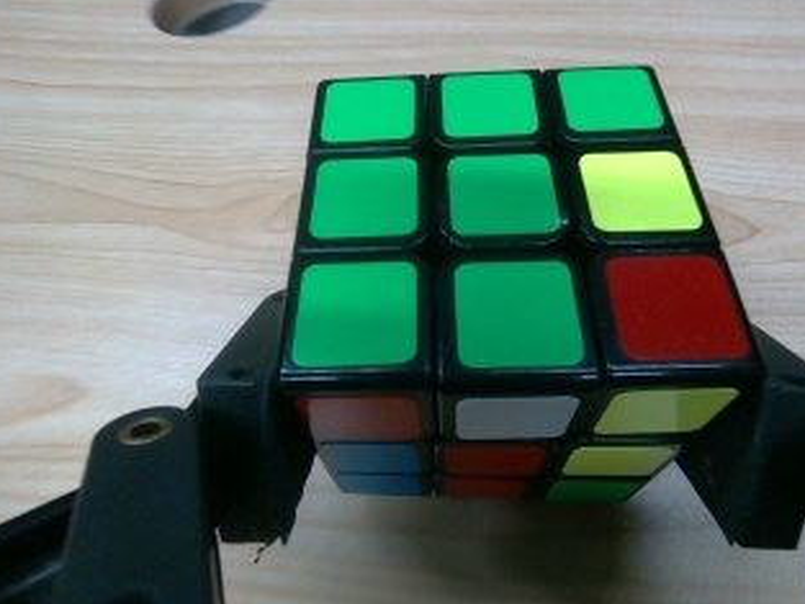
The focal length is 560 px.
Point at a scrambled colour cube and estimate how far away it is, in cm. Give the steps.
Position in the image: (505, 206)
Endpoints: (289, 284), (731, 284)
Apparent size = 731 - 289 = 442 px
Real size ~ 5.2 cm
Depth = focal length * real size / apparent size = 560 * 5.2 / 442 = 6.6 cm
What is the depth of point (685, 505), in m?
0.111
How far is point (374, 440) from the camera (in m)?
0.074
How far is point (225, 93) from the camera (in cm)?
19.1
